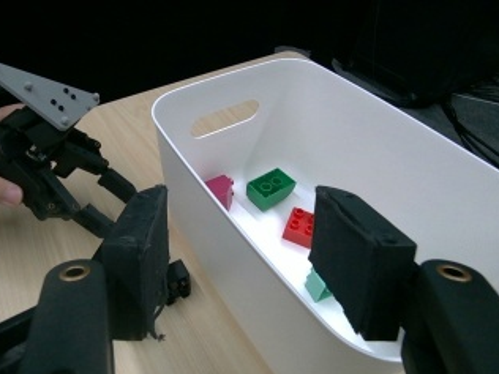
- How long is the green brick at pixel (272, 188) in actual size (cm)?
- 5.4 cm
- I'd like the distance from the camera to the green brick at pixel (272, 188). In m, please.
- 0.392 m
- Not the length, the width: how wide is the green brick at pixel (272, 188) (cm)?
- 3.8 cm
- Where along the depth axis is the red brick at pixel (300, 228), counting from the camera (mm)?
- 355 mm
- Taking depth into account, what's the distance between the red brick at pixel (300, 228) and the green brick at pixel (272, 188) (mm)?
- 60 mm
